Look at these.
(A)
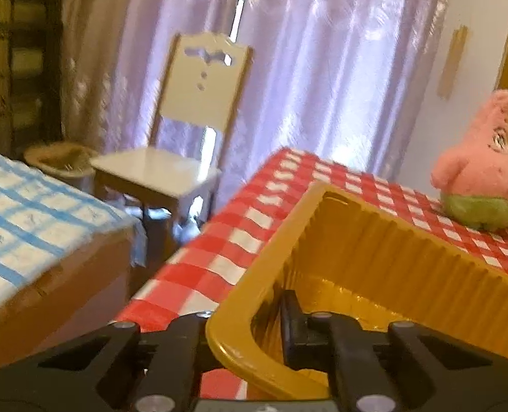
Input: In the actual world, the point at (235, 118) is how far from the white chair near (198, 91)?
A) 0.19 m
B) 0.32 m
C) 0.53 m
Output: A
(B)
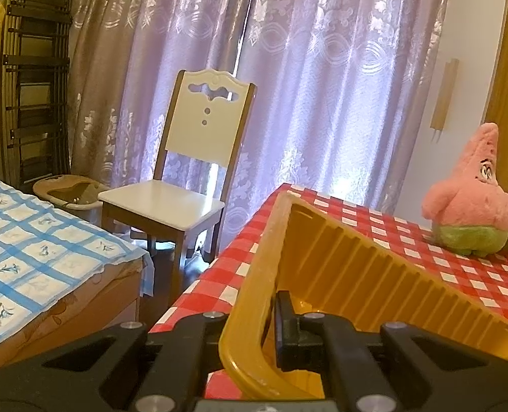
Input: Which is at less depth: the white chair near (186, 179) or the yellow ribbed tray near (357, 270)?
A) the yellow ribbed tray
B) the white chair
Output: A
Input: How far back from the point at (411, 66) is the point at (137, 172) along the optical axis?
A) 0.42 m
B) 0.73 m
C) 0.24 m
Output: A
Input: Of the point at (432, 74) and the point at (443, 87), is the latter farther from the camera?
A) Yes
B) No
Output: B
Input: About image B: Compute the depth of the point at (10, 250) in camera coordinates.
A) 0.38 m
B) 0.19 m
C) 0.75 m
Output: C
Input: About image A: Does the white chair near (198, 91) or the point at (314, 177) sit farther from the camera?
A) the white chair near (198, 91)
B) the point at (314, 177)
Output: A
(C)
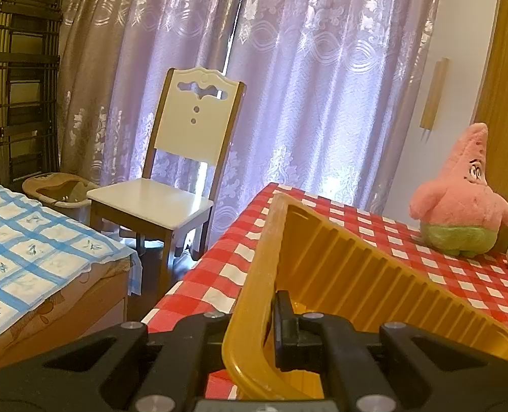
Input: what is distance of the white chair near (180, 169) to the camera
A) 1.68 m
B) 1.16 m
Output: A
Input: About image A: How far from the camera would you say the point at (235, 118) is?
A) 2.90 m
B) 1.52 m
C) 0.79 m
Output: B
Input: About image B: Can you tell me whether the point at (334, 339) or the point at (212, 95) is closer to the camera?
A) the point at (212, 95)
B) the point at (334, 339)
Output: B
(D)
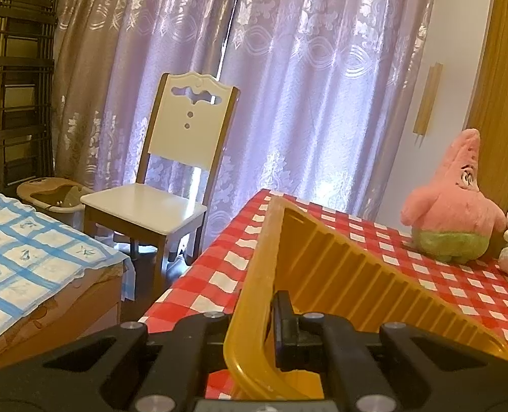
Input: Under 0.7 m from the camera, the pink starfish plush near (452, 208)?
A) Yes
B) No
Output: A
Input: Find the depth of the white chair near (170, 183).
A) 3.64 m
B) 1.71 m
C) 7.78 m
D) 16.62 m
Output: B
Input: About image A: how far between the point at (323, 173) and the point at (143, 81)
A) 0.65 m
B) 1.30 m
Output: B
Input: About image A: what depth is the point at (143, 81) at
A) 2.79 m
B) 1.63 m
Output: B
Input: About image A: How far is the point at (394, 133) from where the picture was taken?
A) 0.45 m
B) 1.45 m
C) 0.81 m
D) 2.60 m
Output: B
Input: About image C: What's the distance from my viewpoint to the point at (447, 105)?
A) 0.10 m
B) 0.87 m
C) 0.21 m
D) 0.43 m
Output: B
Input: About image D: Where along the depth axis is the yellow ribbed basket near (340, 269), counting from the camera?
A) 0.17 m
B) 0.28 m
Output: B
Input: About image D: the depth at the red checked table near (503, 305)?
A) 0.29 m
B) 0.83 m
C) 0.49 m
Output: C
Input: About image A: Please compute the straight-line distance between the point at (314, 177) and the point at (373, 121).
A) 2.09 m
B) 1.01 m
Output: B
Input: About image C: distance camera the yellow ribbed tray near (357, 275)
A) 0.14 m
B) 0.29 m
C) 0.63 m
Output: B
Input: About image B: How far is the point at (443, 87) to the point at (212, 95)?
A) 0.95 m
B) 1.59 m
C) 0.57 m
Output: A
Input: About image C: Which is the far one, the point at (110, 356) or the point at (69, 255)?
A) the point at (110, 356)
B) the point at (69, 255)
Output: B
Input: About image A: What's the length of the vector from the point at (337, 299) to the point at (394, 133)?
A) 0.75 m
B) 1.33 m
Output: B
